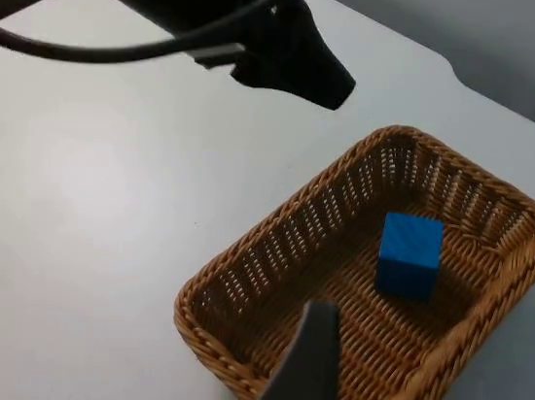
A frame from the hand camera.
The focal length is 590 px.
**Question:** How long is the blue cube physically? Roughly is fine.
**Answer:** Around 7 cm long.

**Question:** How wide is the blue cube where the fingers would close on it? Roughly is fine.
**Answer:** The blue cube: about 5 cm.

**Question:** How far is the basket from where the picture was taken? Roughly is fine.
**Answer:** It's 55 cm away.

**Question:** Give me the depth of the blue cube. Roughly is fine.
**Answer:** I'd say 48 cm.

